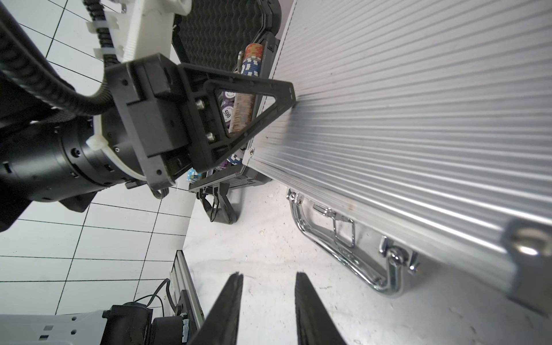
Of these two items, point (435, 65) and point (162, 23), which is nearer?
point (435, 65)

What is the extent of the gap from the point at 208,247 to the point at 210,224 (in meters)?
0.054

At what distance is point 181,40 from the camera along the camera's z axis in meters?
0.516

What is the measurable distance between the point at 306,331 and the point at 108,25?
0.194 m

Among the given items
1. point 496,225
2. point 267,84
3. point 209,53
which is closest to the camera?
point 496,225

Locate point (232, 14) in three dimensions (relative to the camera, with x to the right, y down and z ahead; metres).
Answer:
(-0.067, -0.271, 0.354)

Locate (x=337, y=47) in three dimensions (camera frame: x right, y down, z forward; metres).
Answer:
(0.047, -0.080, 0.133)

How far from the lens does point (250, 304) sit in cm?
24.5

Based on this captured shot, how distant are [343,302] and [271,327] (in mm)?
100

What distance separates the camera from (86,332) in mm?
287

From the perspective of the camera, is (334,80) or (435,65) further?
(334,80)

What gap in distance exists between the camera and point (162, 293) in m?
0.631

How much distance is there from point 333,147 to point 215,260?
34.8 centimetres

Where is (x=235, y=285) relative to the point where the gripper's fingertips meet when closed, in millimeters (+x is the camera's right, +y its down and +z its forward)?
(-15, -7, -14)

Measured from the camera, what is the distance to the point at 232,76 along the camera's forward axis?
0.451 ft

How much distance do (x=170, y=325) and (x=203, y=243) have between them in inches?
6.12

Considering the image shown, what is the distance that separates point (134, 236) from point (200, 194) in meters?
0.356

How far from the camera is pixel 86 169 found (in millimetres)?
133

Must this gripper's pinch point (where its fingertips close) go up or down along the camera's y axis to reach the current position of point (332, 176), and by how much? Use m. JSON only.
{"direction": "up", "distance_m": 0.049}

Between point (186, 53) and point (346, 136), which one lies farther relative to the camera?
point (186, 53)

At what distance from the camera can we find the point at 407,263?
0.116 meters

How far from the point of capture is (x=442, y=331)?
98 millimetres

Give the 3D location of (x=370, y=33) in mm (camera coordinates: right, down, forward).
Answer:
(57, -74, 109)

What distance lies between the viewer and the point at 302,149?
0.140 m

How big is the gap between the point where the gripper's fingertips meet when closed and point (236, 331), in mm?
23

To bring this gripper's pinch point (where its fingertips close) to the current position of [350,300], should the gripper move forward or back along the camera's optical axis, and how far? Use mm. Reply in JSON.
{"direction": "forward", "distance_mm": 46}

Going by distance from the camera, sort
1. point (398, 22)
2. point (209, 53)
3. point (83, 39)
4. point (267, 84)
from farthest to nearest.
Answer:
point (83, 39)
point (209, 53)
point (267, 84)
point (398, 22)
